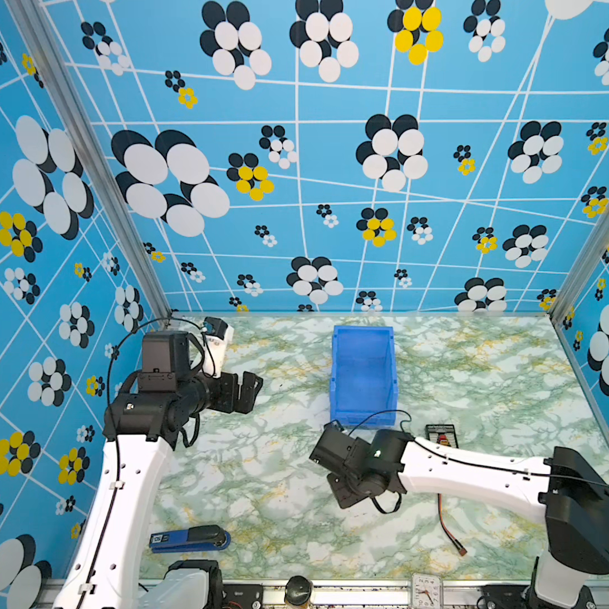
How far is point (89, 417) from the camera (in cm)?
92.2
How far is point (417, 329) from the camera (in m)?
1.190
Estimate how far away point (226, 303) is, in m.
1.240
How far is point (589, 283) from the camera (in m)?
1.113
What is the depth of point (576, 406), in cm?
102.6
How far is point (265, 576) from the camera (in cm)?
78.8
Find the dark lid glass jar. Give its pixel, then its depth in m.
(298, 589), 0.678 m
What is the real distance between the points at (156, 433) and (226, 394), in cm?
18.4
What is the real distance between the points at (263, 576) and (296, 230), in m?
0.795
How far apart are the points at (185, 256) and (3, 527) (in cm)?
71.2
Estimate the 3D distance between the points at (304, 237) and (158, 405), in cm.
70.0
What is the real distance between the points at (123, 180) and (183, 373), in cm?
61.0
